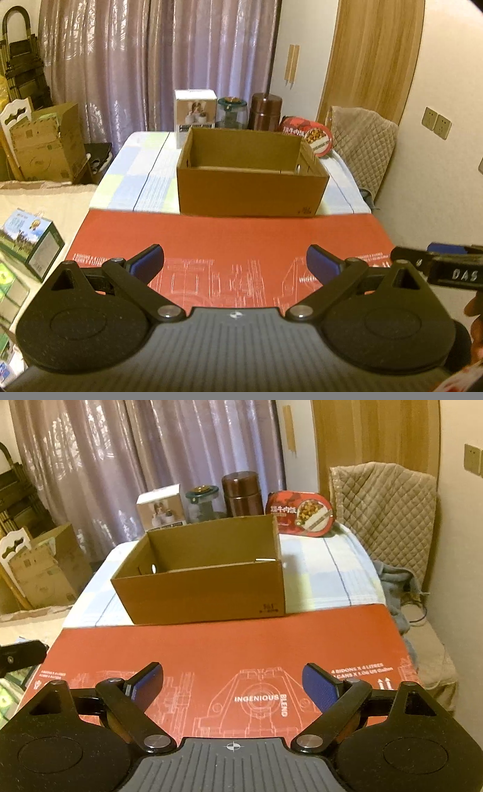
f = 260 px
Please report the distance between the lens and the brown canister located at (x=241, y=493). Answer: About 69.3 centimeters
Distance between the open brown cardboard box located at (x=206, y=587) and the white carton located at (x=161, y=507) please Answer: About 37.7 centimeters
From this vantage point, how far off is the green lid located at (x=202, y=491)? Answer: About 71.5 centimeters
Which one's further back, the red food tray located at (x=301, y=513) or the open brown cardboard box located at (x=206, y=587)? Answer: The red food tray
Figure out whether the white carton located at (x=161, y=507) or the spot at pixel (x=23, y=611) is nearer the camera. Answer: The white carton located at (x=161, y=507)
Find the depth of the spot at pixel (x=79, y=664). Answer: About 47.1 centimeters
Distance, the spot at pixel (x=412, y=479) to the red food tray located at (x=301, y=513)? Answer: About 42.5 centimeters
